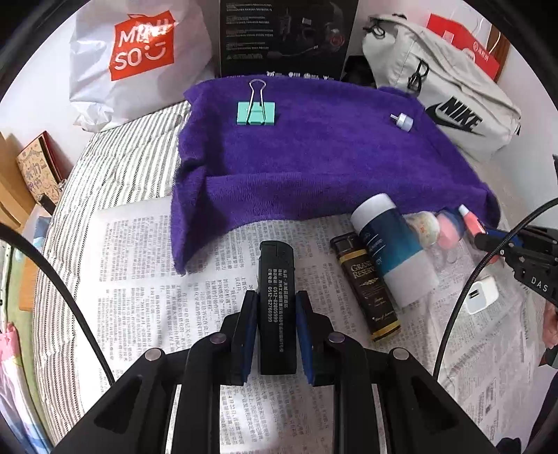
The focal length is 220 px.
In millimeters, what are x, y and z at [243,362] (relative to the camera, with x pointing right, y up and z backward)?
(-12, -45, -71)

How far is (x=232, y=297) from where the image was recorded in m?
0.131

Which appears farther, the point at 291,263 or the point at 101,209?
the point at 101,209

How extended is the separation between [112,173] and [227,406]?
250 millimetres

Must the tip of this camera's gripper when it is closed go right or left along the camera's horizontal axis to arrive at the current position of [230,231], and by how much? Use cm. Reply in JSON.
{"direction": "left", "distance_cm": 3.2}

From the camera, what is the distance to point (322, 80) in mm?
233

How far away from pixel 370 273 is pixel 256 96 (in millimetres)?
252

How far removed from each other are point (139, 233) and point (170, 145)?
0.382 feet

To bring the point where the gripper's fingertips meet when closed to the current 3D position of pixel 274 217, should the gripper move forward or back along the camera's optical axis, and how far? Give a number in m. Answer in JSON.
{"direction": "forward", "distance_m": 0.025}

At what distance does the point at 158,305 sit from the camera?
123mm

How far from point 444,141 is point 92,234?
43.9 cm

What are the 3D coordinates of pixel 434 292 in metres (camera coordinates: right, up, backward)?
(0.132, -0.041, -0.139)

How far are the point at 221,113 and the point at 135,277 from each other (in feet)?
0.643

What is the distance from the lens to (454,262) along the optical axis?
0.504ft

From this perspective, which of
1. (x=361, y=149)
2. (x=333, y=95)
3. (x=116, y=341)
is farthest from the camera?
(x=333, y=95)

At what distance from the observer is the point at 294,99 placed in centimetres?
24.4

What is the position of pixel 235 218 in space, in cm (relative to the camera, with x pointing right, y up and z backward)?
(-2.8, 1.7, -14.8)

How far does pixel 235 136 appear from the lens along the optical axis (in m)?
0.200

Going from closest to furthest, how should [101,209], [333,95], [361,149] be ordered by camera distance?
[101,209] → [361,149] → [333,95]

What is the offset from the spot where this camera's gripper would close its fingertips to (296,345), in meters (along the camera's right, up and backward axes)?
(0.012, -0.024, 0.018)

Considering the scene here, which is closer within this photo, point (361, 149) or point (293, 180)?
point (293, 180)

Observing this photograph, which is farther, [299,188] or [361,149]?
[361,149]

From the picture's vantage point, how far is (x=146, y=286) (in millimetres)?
127

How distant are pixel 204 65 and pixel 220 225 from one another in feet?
0.918

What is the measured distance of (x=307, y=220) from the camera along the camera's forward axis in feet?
0.531

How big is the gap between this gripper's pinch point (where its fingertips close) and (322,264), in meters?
0.041

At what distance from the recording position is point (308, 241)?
0.505 feet
